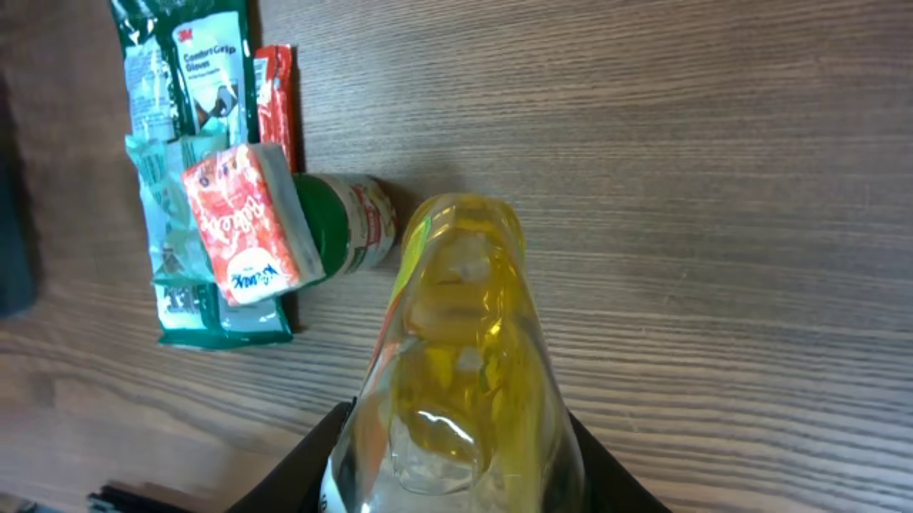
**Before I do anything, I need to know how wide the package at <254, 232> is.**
Approx. 5.5 centimeters

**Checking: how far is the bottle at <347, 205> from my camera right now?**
Approx. 26.5 centimeters

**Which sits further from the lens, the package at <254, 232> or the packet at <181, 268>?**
The packet

